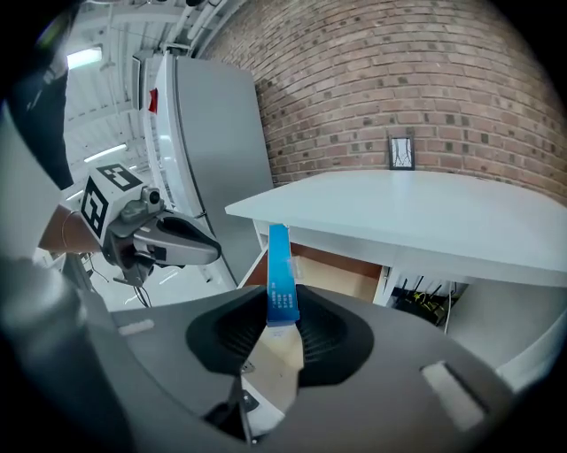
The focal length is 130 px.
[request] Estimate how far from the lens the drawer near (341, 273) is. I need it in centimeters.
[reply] About 33.2 centimeters from the camera.
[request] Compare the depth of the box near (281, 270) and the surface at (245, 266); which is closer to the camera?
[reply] Should be the box near (281, 270).
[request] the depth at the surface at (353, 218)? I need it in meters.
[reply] It's roughly 0.141 meters from the lens.
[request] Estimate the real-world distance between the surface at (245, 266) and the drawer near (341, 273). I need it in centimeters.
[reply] Close to 63.2 centimeters.
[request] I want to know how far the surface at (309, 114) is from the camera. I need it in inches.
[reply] About 24.1 inches.
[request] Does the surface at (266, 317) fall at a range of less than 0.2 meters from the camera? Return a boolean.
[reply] true
